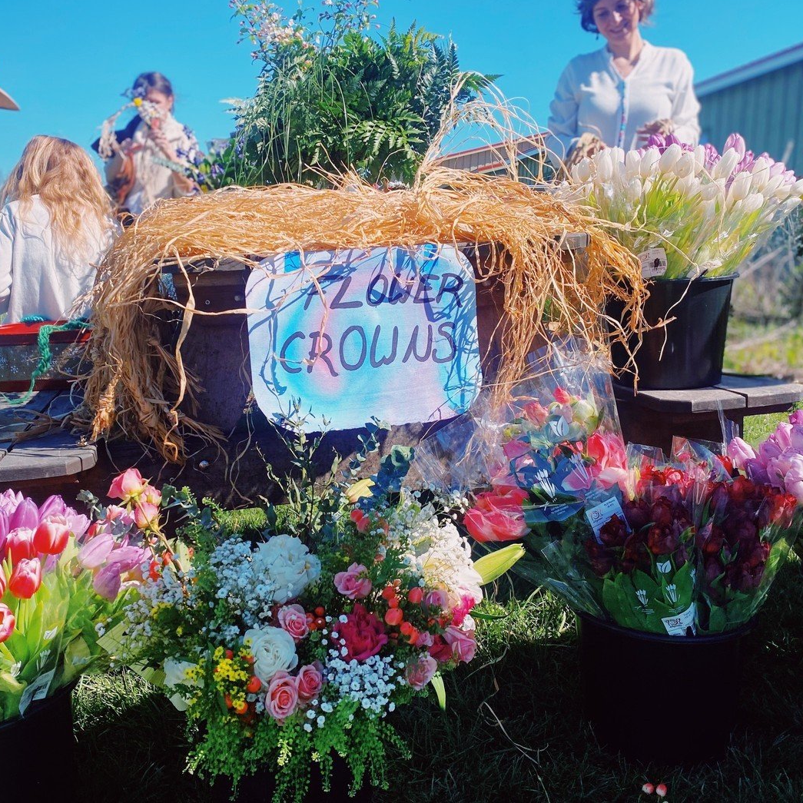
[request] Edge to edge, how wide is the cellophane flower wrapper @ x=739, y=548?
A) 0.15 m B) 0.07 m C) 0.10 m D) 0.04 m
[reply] A
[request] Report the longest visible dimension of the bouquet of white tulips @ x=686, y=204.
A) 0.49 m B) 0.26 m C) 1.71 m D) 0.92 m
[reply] A
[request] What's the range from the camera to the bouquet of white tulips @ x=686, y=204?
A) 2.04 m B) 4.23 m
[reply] A
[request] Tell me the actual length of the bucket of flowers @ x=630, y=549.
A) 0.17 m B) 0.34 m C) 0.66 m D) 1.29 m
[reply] C
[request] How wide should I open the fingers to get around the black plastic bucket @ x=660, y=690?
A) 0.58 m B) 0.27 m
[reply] B
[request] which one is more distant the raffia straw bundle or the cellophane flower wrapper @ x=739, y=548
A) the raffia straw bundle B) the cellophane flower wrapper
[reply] A
